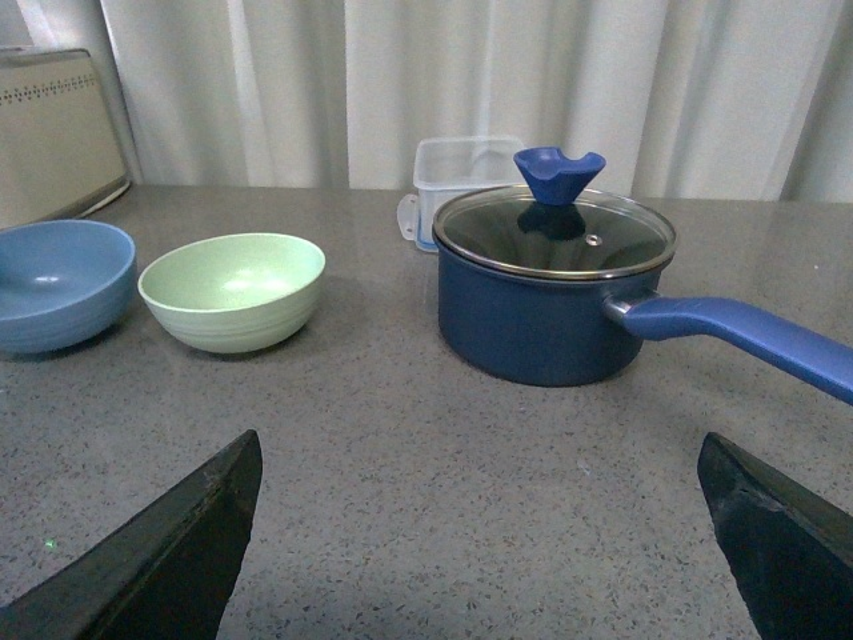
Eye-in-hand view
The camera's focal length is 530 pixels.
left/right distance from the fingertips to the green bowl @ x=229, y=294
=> 173 millimetres left
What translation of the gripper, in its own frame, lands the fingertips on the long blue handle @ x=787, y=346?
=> 151 millimetres right / 55 millimetres down / 122 millimetres forward
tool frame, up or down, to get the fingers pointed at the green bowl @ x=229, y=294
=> down
